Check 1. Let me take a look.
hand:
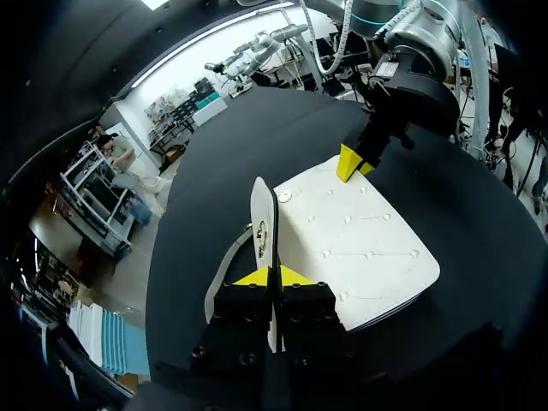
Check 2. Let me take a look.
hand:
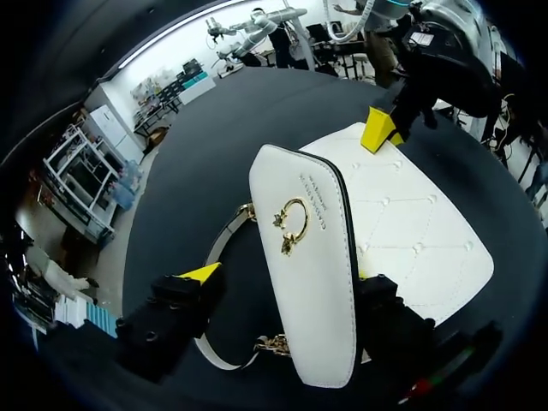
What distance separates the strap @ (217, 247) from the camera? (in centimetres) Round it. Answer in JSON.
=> {"estimate_cm": 21}
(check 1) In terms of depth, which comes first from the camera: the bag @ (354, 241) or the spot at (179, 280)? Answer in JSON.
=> {"estimate": "bag @ (354, 241)"}
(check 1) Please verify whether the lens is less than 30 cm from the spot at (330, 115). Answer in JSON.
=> {"estimate": false}
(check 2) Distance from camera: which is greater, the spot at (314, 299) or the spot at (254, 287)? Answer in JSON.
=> {"estimate": "spot at (254, 287)"}
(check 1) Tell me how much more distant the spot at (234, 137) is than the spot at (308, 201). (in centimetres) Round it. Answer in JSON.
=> {"estimate_cm": 46}
